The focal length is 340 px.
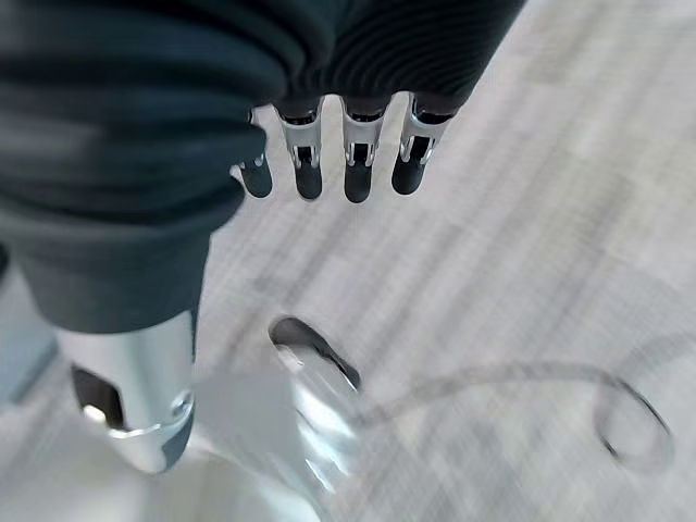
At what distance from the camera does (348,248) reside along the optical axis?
636 millimetres

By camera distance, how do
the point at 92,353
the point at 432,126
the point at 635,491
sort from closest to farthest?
the point at 92,353 → the point at 432,126 → the point at 635,491

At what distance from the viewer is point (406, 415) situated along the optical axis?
59.0 centimetres

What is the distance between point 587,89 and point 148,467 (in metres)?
0.88

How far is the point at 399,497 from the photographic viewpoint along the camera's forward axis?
57.5 cm

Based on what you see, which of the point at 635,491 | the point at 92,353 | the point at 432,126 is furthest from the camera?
the point at 635,491

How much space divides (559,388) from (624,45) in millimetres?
672

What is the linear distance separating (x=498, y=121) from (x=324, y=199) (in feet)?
1.19

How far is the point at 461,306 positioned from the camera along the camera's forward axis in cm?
60.7

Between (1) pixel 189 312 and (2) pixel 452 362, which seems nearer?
(1) pixel 189 312

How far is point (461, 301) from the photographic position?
60.8cm

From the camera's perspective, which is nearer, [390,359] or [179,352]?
[179,352]

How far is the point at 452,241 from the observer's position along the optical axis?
0.62 m

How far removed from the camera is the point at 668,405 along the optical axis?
1.834 ft

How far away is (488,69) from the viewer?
2.200ft

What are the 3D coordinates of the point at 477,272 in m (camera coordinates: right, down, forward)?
(0.263, -0.009, 0.614)

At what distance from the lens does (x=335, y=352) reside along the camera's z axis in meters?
0.61

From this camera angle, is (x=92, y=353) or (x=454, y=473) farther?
(x=454, y=473)

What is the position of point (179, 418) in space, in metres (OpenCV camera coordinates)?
(-0.035, 0.032, 0.079)

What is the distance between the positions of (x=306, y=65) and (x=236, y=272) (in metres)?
0.60

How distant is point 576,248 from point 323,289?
45.3cm

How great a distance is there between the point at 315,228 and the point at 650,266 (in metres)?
0.59

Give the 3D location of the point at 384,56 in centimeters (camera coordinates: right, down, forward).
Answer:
(1.1, -4.6, 7.2)
